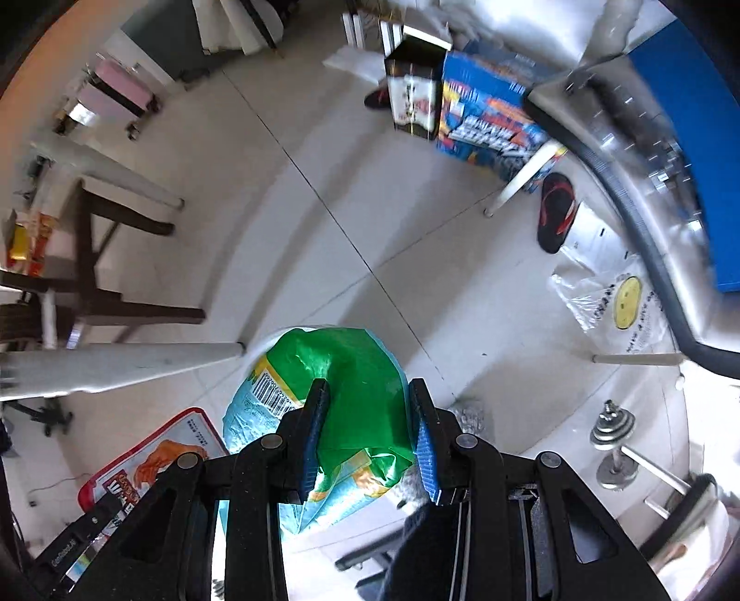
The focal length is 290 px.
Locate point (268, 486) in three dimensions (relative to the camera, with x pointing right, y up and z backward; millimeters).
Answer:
(-24, -42, -57)

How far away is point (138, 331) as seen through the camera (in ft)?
2.67

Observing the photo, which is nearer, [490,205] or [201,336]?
[490,205]

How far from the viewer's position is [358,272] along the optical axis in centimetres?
69.9

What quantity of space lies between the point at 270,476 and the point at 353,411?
0.147 feet

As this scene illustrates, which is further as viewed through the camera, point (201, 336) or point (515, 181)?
point (201, 336)

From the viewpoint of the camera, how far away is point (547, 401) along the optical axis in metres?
0.61

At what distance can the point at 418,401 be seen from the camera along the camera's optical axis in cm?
9.8

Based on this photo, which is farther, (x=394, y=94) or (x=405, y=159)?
(x=405, y=159)

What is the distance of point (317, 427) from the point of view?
0.09 metres

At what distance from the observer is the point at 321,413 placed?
0.10 meters

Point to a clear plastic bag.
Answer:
(611, 301)

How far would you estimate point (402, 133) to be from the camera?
0.70 m

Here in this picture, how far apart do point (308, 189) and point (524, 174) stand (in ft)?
1.83

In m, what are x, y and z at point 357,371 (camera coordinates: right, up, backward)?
(-0.005, -0.024, -0.118)

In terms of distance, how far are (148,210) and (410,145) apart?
3.324 feet

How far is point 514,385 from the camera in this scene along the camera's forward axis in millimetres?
627

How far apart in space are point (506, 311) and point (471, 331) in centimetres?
10.2
